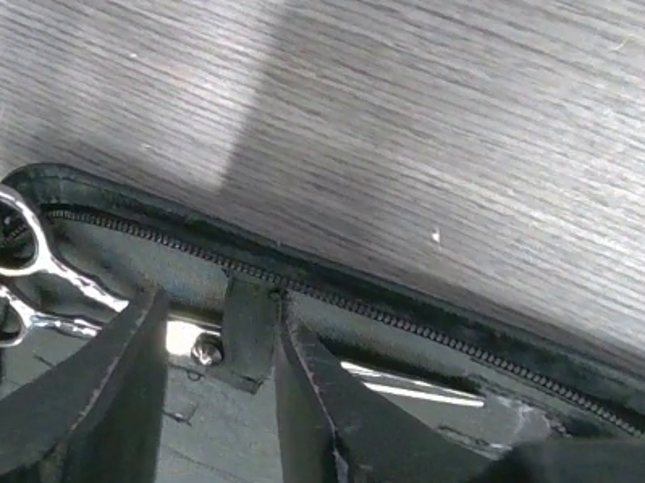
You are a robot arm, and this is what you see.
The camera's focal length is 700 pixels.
[INFO] the spot at (102, 464) camera depth: 8.6 cm
[INFO] camera depth of the spot at (434, 120): 16.6 cm
[INFO] the spot at (511, 386) depth (from camera): 18.2 cm
[INFO] the spot at (479, 283) rearward offset from the spot at (401, 449): 10.1 cm
[INFO] the spot at (569, 42) distance from viewpoint: 15.5 cm
[INFO] the spot at (605, 296) camera depth: 17.7 cm
